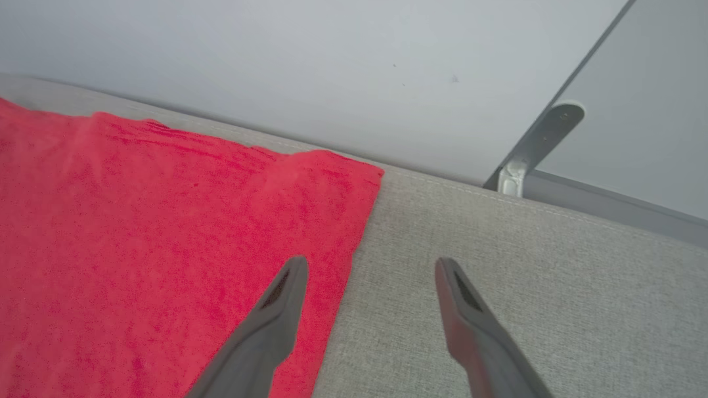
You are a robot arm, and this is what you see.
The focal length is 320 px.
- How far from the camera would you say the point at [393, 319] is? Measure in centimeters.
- Somewhere near 20.7 cm.
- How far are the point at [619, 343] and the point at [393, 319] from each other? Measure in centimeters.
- They're about 15.8 cm apart.
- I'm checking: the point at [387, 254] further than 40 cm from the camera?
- no
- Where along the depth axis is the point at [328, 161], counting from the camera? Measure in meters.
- Its depth is about 0.260 m.
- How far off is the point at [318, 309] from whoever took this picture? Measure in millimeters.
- It's 208 mm away.
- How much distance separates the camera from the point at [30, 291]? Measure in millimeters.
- Close to 206 mm.
